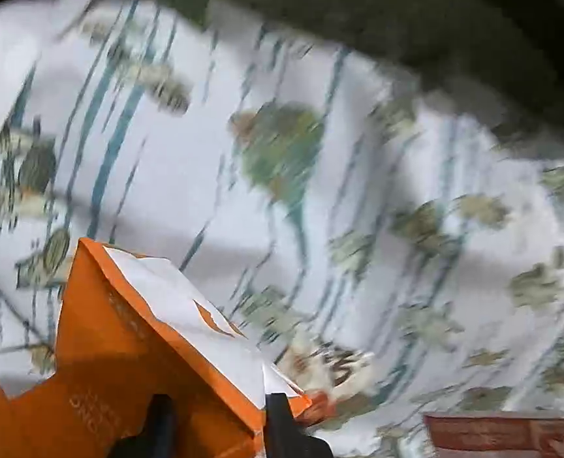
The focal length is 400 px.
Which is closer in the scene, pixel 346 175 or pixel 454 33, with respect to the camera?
pixel 346 175

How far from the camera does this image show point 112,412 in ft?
0.394

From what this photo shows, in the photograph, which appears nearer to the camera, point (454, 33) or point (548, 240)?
point (548, 240)

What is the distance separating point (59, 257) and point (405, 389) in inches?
10.36

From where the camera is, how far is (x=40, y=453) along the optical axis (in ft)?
0.352

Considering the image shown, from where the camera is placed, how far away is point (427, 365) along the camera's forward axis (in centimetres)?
27.7

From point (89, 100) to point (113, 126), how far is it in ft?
0.065

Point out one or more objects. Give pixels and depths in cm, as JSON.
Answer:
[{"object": "cartoon-print tablecloth", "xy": [383, 226], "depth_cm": 28.6}]

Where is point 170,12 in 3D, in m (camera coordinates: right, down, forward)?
(-0.068, -0.150, 0.236)

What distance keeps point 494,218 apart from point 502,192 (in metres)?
0.022

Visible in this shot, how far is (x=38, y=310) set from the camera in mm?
199

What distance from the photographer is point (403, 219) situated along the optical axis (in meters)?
0.273

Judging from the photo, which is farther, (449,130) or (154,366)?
(449,130)

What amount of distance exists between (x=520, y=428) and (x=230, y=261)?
18.7 cm

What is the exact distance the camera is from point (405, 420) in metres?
0.340

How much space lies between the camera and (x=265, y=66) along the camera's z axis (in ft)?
0.854

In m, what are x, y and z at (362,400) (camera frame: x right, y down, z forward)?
(0.067, 0.132, 0.293)

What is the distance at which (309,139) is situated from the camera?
27.3cm
